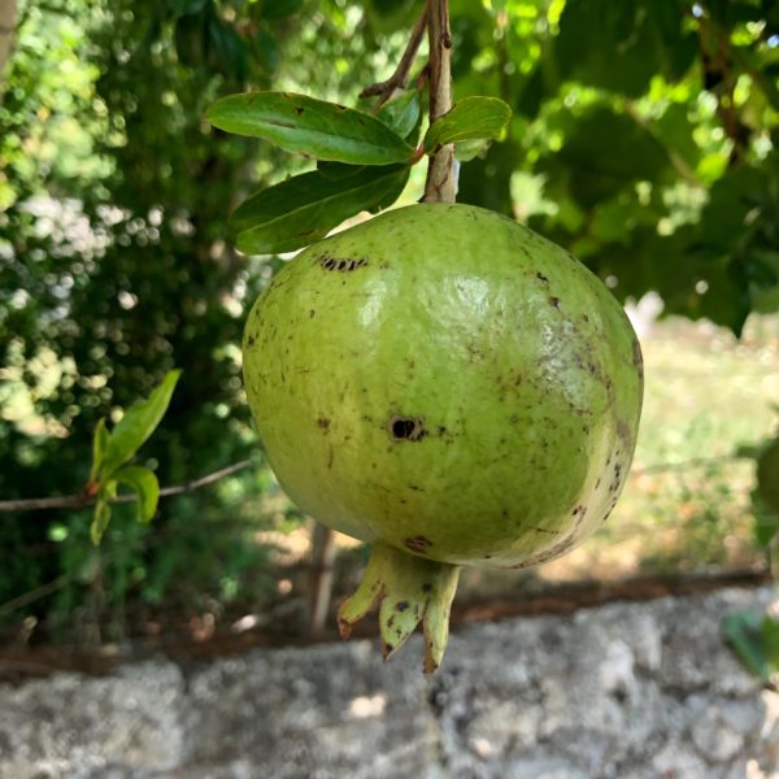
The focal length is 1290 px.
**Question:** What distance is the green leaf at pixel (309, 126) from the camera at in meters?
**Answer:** 0.292 m

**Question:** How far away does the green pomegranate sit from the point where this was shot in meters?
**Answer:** 0.271 m

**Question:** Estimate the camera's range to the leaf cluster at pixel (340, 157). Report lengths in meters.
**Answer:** 0.290 m

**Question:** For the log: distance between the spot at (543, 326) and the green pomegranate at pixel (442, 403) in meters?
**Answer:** 0.028 m

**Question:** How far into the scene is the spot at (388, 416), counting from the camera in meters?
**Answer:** 0.273 m

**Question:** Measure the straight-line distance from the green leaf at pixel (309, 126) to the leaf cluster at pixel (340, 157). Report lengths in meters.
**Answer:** 0.010 m

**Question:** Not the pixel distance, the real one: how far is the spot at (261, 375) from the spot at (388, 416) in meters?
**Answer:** 0.038 m

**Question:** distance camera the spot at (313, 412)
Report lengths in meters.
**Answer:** 0.281 m

